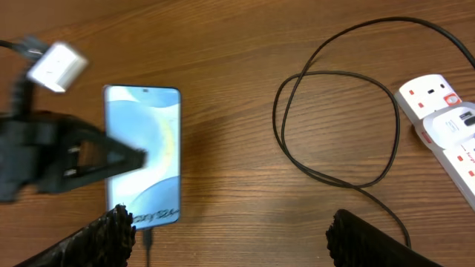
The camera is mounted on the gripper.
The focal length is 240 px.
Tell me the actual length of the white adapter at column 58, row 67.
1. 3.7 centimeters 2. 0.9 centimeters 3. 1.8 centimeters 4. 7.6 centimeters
1. 3.7 centimeters
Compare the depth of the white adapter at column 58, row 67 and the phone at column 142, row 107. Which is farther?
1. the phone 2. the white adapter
1. the phone
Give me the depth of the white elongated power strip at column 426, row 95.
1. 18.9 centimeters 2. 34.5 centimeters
2. 34.5 centimeters
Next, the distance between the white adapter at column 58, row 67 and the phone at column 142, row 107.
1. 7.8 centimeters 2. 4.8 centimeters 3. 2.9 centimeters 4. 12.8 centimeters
1. 7.8 centimeters
